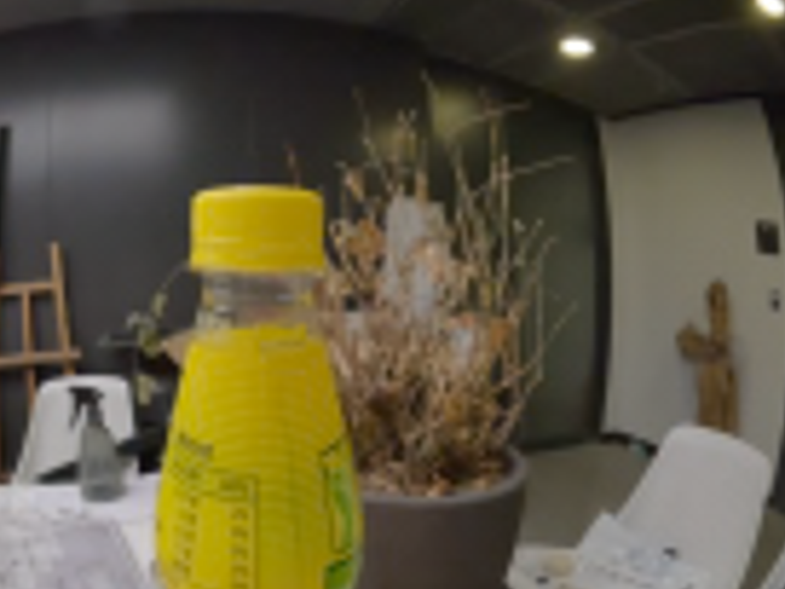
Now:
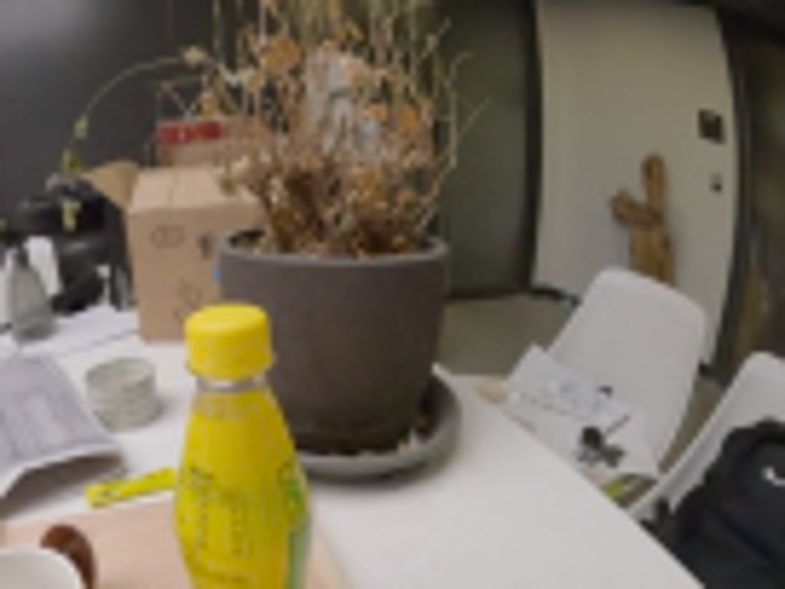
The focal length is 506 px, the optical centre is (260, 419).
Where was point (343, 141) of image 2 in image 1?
[427, 347]
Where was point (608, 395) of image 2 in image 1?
[673, 557]
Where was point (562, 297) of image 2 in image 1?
[631, 441]
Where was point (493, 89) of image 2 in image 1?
[564, 227]
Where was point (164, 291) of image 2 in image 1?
hidden
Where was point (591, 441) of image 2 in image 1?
out of view
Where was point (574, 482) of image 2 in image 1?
out of view
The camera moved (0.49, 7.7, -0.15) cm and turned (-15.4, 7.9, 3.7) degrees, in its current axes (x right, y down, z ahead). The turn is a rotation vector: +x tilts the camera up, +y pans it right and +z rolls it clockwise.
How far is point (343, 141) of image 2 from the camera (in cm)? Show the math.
In image 1: (427, 347)
Lens distortion: too large to triangulate
Estimated depth ≈ 44.2 cm
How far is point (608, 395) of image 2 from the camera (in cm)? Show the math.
In image 1: (673, 557)
Lens distortion: too large to triangulate
Estimated depth ≈ 105.3 cm
